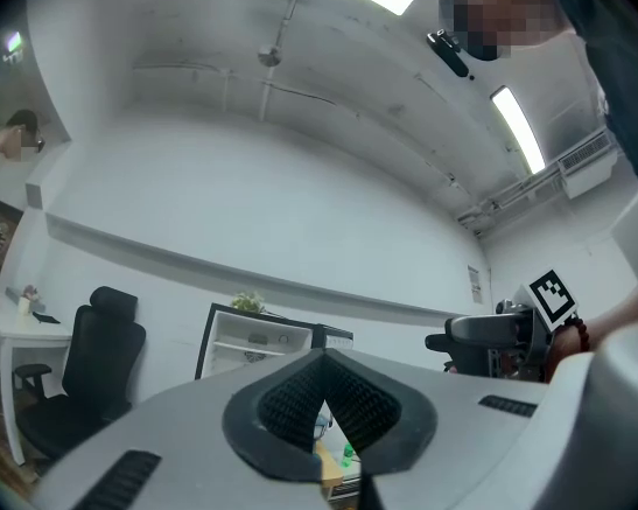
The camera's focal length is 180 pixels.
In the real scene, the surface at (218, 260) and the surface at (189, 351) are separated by 2 feet, point to point.
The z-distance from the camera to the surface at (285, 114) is 5 feet.
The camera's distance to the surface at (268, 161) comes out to 4 feet.
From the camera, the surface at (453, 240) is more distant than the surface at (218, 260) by 3 feet.
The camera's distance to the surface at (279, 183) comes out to 4 feet.
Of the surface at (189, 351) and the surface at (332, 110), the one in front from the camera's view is the surface at (189, 351).
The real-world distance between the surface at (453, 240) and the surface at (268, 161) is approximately 8 feet.
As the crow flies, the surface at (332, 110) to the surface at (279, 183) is 3 feet.
